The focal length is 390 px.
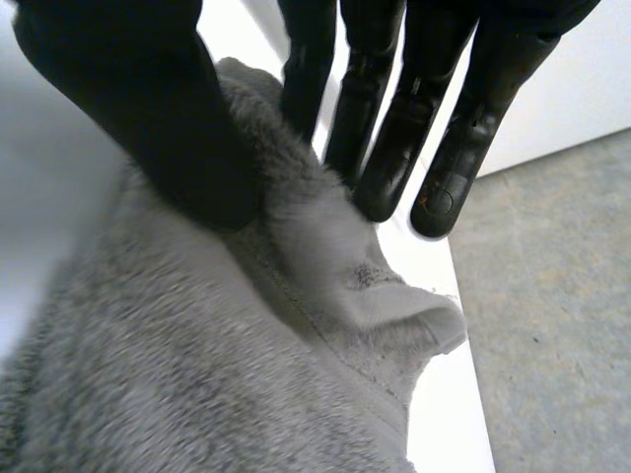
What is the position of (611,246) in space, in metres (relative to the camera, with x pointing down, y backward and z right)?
(0.022, -0.621, 0.484)

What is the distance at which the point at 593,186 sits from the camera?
690 mm

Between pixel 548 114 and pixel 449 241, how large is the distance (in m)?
0.29

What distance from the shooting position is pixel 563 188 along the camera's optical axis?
720mm

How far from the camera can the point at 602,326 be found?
0.57 m

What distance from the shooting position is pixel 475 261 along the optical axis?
732 mm

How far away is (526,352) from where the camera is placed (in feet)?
1.97

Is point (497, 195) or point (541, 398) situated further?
point (497, 195)

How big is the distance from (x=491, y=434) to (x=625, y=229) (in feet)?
1.29

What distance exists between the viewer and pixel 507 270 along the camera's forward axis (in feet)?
2.27

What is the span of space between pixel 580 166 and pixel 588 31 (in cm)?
25.2

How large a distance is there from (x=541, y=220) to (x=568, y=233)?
5.1 cm

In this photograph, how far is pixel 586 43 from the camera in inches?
23.11

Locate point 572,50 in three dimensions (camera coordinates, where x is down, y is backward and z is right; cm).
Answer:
(-28.3, -59.6, 40.4)

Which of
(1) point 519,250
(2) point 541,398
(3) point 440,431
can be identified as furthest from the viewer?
(1) point 519,250

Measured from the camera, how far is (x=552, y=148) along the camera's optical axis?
2.453 feet

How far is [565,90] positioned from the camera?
2.133ft

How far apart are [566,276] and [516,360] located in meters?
0.16

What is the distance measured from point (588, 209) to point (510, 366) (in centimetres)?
31.3

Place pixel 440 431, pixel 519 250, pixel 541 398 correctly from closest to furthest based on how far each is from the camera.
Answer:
1. pixel 440 431
2. pixel 541 398
3. pixel 519 250

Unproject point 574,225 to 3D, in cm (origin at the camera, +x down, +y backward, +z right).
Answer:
(-1.4, -67.2, 45.8)

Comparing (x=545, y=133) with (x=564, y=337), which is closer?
(x=564, y=337)

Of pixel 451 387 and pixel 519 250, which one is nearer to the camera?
pixel 451 387
